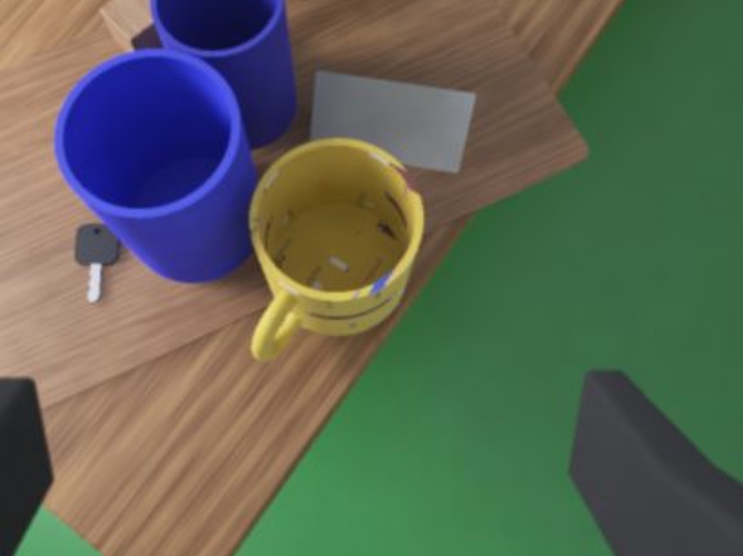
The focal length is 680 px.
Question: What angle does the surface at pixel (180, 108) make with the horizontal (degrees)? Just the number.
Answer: 90

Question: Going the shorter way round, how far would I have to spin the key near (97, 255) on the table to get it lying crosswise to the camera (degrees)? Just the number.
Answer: 87

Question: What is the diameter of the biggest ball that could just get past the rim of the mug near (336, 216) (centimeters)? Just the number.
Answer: 7.8

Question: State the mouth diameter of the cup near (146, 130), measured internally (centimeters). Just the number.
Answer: 8.0

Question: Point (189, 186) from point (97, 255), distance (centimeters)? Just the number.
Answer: 7.1

